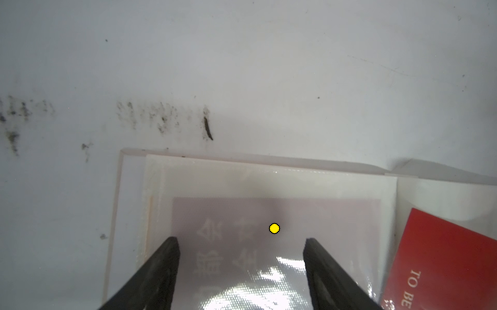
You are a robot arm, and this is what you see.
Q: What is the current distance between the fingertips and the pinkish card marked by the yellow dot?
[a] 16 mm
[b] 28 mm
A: b
